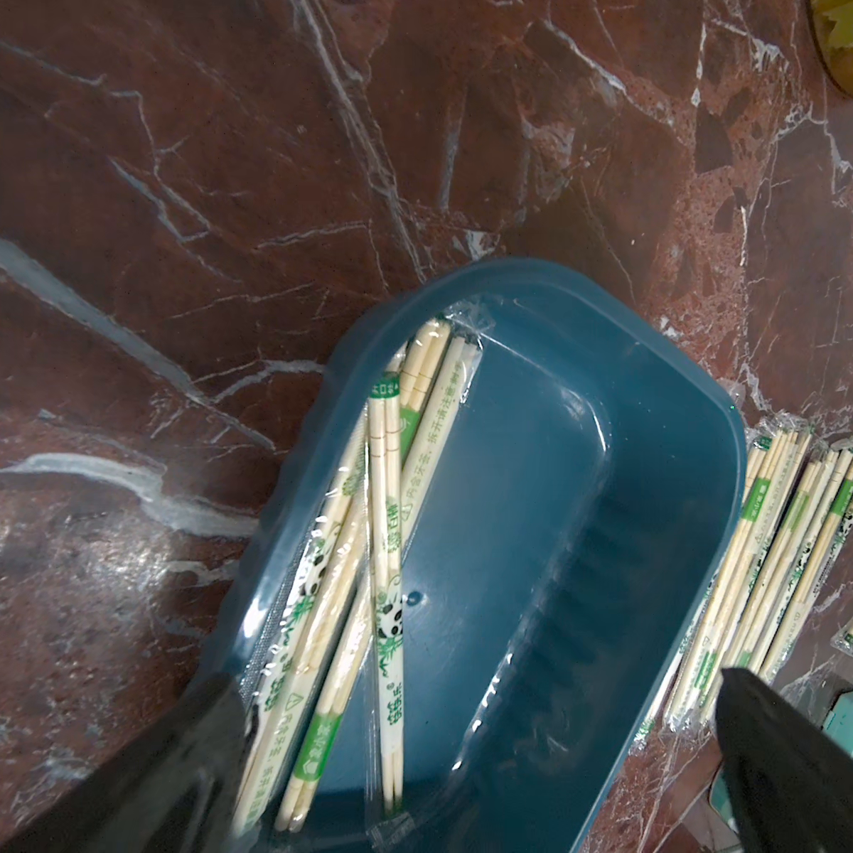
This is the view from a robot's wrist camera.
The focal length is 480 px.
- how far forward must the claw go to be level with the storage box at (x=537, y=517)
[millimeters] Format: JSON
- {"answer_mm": 115}
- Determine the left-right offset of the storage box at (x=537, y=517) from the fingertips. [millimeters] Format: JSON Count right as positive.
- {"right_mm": 27}
